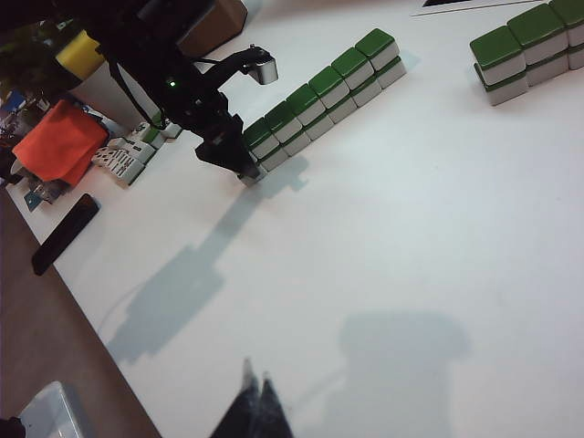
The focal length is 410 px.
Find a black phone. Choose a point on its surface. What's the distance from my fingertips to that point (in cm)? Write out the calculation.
Where the fingertips would meet: pixel (258, 379), depth ≈ 9.6 cm
Black phone: pixel (64, 233), depth ≈ 73.8 cm
Forward = object depth - fingertip depth = 73.8 - 9.6 = 64.2 cm
Right of the fingertips ≈ -40.3 cm
Down from the fingertips ≈ -1.0 cm
Total distance = √(forward² + right² + down²) = √(64.2² + (-40.3)² + (-1.0)²) = 75.8 cm
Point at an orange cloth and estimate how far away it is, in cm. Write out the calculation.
Location: (60, 141)
Edge pixels: (36, 175), (92, 116)
Span in pixels = √((92 - 36)² + (175 - 116)²) = 81 px
Real span ≈ 16.3 cm
Depth = focal length · real span / span in pixels = 410 · 16.3 / 81 = 82.5 cm
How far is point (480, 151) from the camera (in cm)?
35.5
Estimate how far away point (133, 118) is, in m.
0.834
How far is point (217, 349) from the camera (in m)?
0.394
